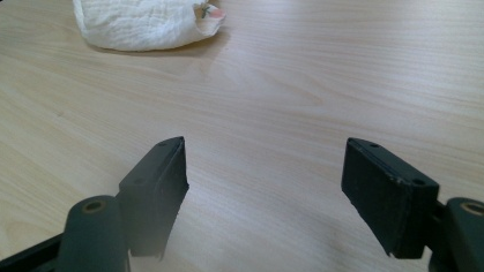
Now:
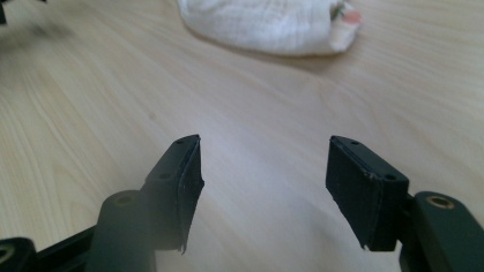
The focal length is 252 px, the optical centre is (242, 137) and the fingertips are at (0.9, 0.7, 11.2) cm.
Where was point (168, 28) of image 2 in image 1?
[72, 49]
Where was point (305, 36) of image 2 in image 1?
[180, 28]
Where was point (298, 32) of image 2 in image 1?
[175, 27]
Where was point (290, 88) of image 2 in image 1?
[177, 68]
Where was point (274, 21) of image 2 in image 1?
[158, 24]
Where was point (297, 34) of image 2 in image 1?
[174, 28]
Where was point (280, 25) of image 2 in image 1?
[163, 27]
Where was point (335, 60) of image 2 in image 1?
[210, 45]
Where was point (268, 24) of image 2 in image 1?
[154, 27]
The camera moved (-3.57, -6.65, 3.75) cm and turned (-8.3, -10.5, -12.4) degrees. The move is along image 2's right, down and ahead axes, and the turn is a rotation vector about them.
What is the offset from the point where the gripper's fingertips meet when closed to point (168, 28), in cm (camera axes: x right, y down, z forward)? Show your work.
In image 1: (72, 49)
Lens distortion: small
Corrected for the turn = (72, 49) rotated by (8.3, 10.5, 12.4) degrees = (148, -13)
Parallax in y = -13 − 28 = -41 px
Pixels from centre = -13 − 137 = -150 px
Depth = (focal length × move down − pixels from centre × move ahead) ÷ parallax = (252 × (-6.65) − (-150) × 3.75) ÷ (-41) = (-1675.8 − (-562.5)) ÷ (-41) = -1113.3 ÷ (-41) = 27.2 cm
Right of the camera ≈ -8.1 cm
Down from the camera ≈ -12.0 cm
From the fingertips = (right, down, depth) − fingertips = (-8.1, -12.0, 27.2) − (0.9, 0.7, 11.2) = (-9.0, -12.7, 16.0) cm
Would closing now pinch that exact spot? no
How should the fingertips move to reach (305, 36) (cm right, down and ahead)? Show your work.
In image 1: (180, 28)
Lens distortion: small
Corrected for the turn = (180, 28) rotated by (8.3, 10.5, 12.4) degrees = (254, -22)
Parallax in y = -22 − 36 = -58 px
Pixels from centre = -22 − 137 = -159 px
Depth = (focal length × move down − pixels from centre × move ahead) ÷ parallax = (252 × (-6.65) − (-159) × 3.75) ÷ (-58) = (-1675.8 − (-596.25)) ÷ (-58) = -1079.55 ÷ (-58) = 18.6 cm
Right of the camera ≈ 4.7 cm
Down from the camera ≈ -7.6 cm
From the fingertips = (right, down, depth) − fingertips = (4.7, -7.6, 18.6) − (0.9, 0.7, 11.2) = (3.8, -8.3, 7.4) cm
Would closing now pinch that exact spot? no
